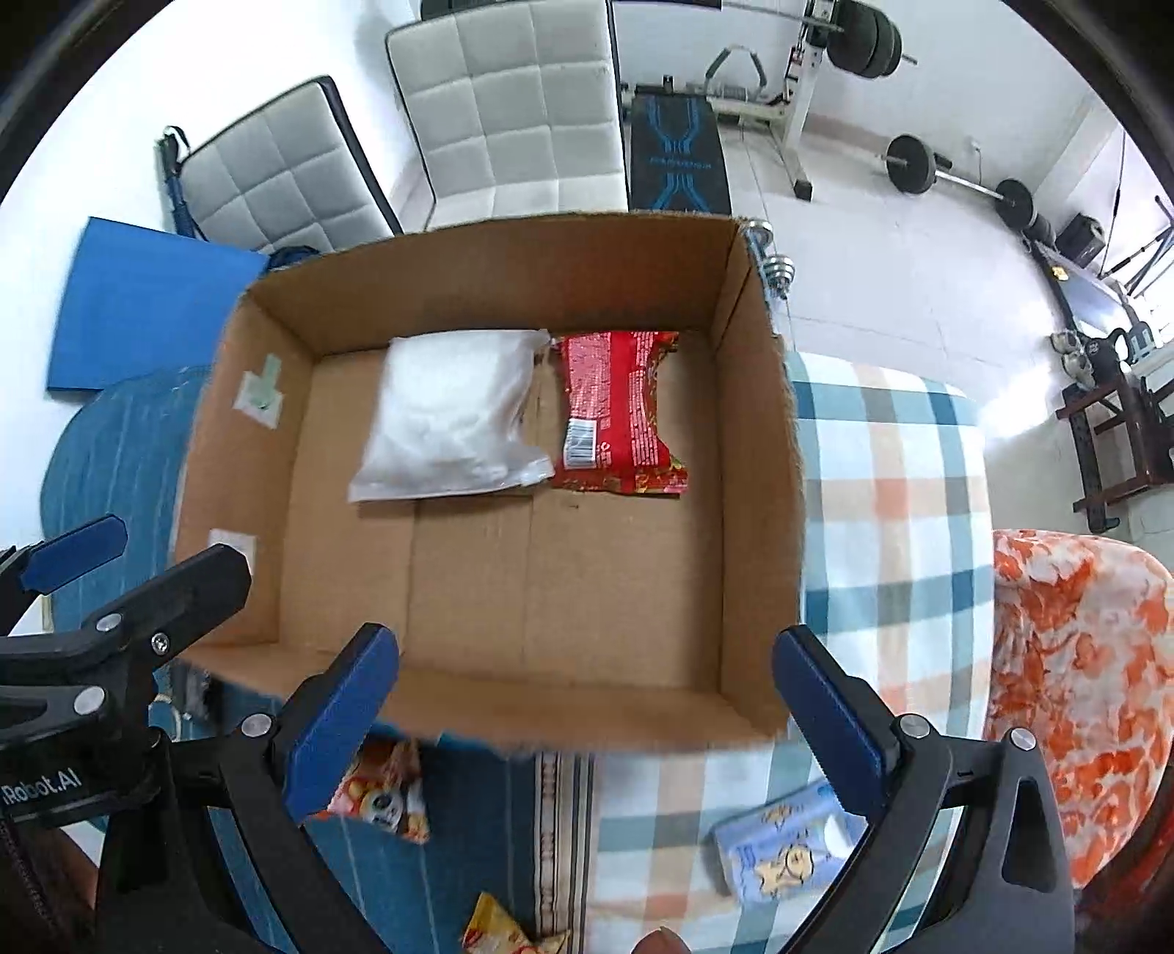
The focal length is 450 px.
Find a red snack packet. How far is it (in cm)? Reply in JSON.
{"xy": [621, 410], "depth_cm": 24.9}
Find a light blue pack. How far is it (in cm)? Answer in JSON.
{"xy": [781, 851], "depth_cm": 21.5}
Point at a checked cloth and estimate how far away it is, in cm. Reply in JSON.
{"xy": [894, 514], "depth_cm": 26.2}
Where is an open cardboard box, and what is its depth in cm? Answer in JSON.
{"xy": [763, 470], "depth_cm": 20.0}
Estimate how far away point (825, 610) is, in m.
0.253
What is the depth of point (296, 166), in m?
0.483
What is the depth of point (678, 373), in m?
0.286
